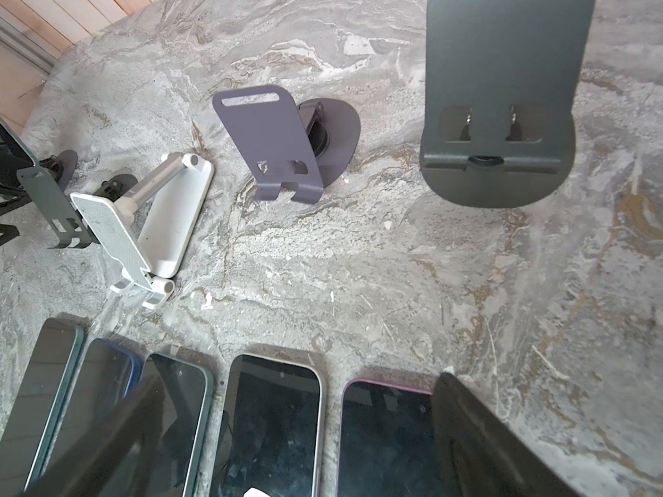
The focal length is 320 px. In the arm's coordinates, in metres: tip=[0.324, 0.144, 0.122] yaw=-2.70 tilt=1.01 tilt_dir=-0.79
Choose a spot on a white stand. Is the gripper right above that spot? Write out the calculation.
White stand: pixel (112, 221)
Where the gripper would land: (378, 384)
Error right in the image: about -0.174 m
Error up in the image: about 0.105 m
Image right, in the arm's axes = (cos(yaw), sin(yaw)) = (cos(-2.70), sin(-2.70)) = (-0.904, -0.427)
Image up, in the arm's axes = (-sin(yaw), cos(yaw)) = (0.427, -0.904)
Move = error right * image right + error up * image up = -0.174 * (-0.904, -0.427) + 0.105 * (0.427, -0.904) = (0.202, -0.021) m
Target = tip + move = (0.324, 0.144) + (0.202, -0.021) = (0.526, 0.123) m
Distance to move = sqrt(0.202^2 + (-0.021)^2) = 0.203 m
Lined up (within 0.02 m)? 0.203 >= 0.02, so no
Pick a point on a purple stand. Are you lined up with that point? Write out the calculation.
Purple stand: pixel (295, 144)
Where the gripper would land: (378, 384)
Error right in the image: about -0.027 m
Error up in the image: about 0.131 m
Image right, in the arm's axes = (cos(yaw), sin(yaw)) = (cos(-2.70), sin(-2.70)) = (-0.904, -0.427)
Image up, in the arm's axes = (-sin(yaw), cos(yaw)) = (0.427, -0.904)
Move = error right * image right + error up * image up = -0.027 * (-0.904, -0.427) + 0.131 * (0.427, -0.904) = (0.080, -0.107) m
Target = tip + move = (0.324, 0.144) + (0.080, -0.107) = (0.404, 0.037) m
Distance to move = sqrt(0.080^2 + (-0.107)^2) = 0.134 m
Lined up (within 0.02 m)? 0.134 >= 0.02, so no
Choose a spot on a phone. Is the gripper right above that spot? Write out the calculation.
Phone: pixel (269, 437)
Where the gripper would land: (378, 384)
Error right in the image: about -0.070 m
Error up in the image: about -0.027 m
Image right, in the arm's axes = (cos(yaw), sin(yaw)) = (cos(-2.70), sin(-2.70)) = (-0.904, -0.427)
Image up, in the arm's axes = (-sin(yaw), cos(yaw)) = (0.427, -0.904)
Move = error right * image right + error up * image up = -0.070 * (-0.904, -0.427) + (-0.027) * (0.427, -0.904) = (0.052, 0.054) m
Target = tip + move = (0.324, 0.144) + (0.052, 0.054) = (0.376, 0.198) m
Distance to move = sqrt(0.052^2 + 0.054^2) = 0.075 m
Lined up (within 0.02 m)? 0.075 >= 0.02, so no
